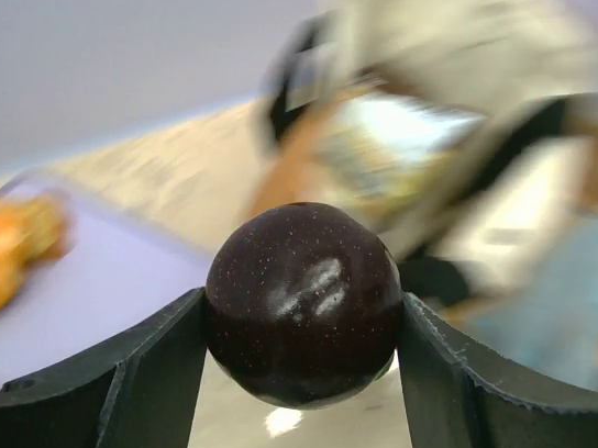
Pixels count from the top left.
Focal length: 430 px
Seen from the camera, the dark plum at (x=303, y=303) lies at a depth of 12 centimetres.
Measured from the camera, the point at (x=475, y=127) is 32 centimetres away.
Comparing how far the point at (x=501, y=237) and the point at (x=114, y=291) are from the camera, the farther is the point at (x=114, y=291).
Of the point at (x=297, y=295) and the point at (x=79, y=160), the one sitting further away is the point at (x=79, y=160).
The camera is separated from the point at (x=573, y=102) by 26 centimetres.
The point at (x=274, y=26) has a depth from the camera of 58 centimetres.
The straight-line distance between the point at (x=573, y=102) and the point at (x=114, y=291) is 46 centimetres.
